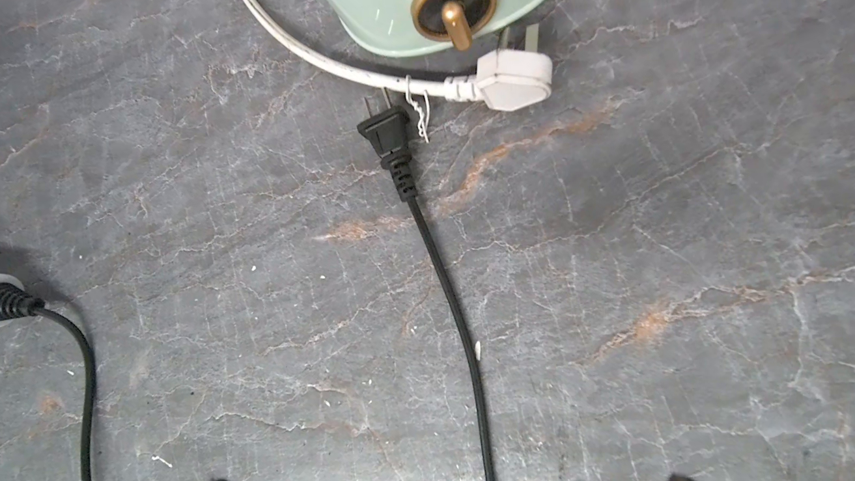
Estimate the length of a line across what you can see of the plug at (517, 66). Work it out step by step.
Physical size ≈ 3.7 cm
Edges: (474, 83), (547, 55)
Apparent size = √((547 − 474)² + (83 − 55)²) = 78 px
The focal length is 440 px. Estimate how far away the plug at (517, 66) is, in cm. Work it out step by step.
Distance = focal length × physical size ÷ apparent size = 440 × 3.7 ÷ 78 = 20.9 cm
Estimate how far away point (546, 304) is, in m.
0.223
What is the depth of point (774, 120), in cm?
20.7
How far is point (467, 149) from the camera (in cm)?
24.2
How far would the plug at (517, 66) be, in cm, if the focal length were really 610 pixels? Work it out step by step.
Distance = focal length × physical size ÷ apparent size = 610 × 3.7 ÷ 78 = 28.9 cm
